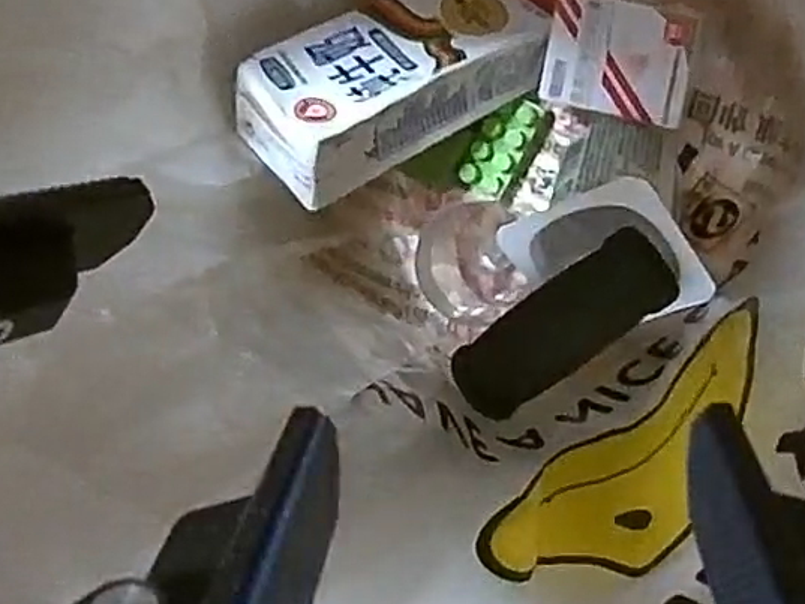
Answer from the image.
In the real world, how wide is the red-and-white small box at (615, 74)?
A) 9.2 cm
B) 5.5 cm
B
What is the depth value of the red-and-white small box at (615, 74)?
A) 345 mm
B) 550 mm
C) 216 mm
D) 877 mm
A
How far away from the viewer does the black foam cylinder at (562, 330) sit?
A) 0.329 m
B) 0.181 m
A
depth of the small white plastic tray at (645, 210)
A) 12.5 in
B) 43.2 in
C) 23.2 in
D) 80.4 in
A
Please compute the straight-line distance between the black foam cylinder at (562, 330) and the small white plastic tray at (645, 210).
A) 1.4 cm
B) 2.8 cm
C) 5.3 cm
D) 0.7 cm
C
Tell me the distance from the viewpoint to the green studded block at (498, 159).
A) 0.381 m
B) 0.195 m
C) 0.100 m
A
